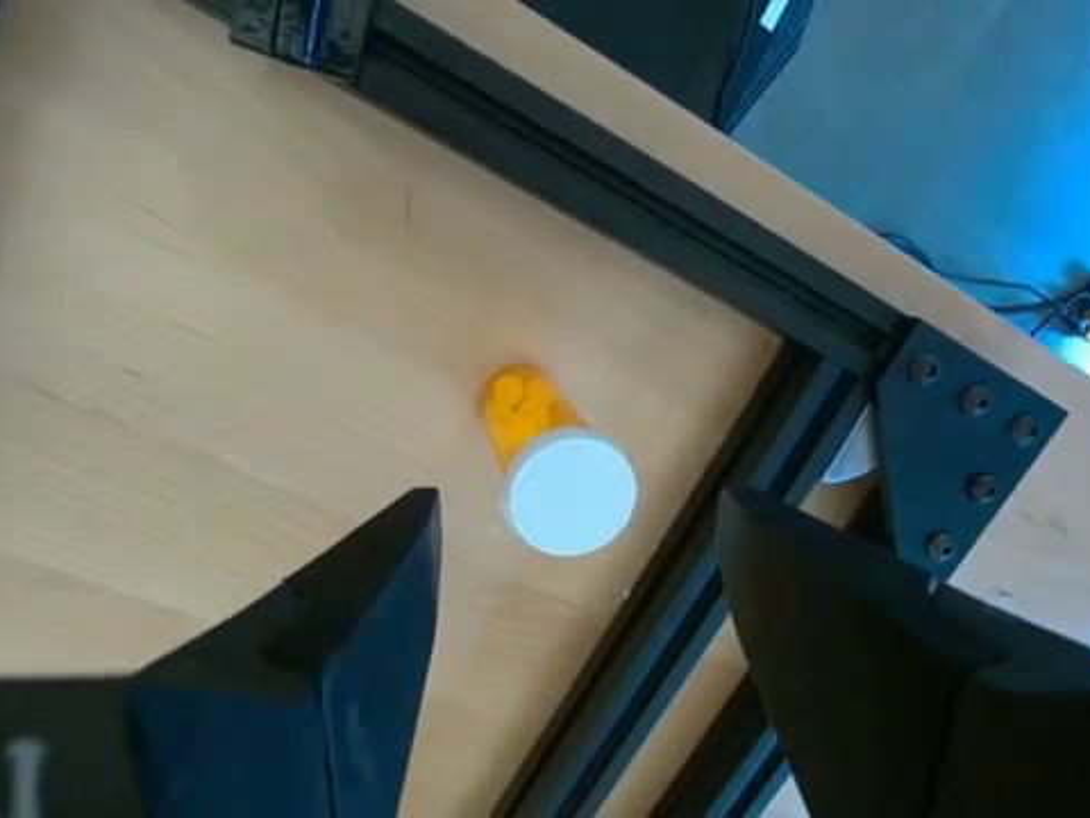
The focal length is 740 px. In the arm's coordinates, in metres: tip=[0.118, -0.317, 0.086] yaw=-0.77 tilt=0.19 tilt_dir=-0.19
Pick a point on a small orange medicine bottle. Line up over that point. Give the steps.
Small orange medicine bottle: pixel (573, 489)
Spot straight below the gripper: (527, 458)
Gap right in the picture ≈ 0.010 m
Gap up in the picture ≈ -0.007 m
Picture right, in the arm's axes = (cos(yaw), sin(yaw)) = (cos(-0.77), sin(-0.77)) = (0.718, -0.696)
Picture up, in the arm's axes = (-sin(yaw), cos(yaw)) = (0.696, 0.718)
Move = gap right × picture right + gap up × picture up = 0.010 × (0.718, -0.696) + (-0.007) × (0.696, 0.718) = (0.002, -0.012) m
New position = tip + move = (0.118, -0.317) + (0.002, -0.012) = (0.120, -0.329) m
Length of the move = √(0.002² + (-0.012)²) = 0.012 m
Lined up before moving (within 0.02 m)? 0.012 < 0.02, so yes
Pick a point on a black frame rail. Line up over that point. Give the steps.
Black frame rail: pixel (359, 42)
Spot straight below the gripper: (527, 458)
Gap right in the picture ≈ -0.029 m
Gap up in the picture ≈ 0.079 m
Picture right, in the arm's axes = (cos(yaw), sin(yaw)) = (cos(-0.77), sin(-0.77)) = (0.718, -0.696)
Picture up, in the arm's axes = (-sin(yaw), cos(yaw)) = (0.696, 0.718)
Move = gap right × picture right + gap up × picture up = -0.029 × (0.718, -0.696) + 0.079 × (0.696, 0.718) = (0.034, 0.077) m
New position = tip + move = (0.118, -0.317) + (0.034, 0.077) = (0.152, -0.240) m
Length of the move = √(0.034² + 0.077²) = 0.084 m
Lined up before moving (within 0.02 m)? 0.084 ≥ 0.02, so no
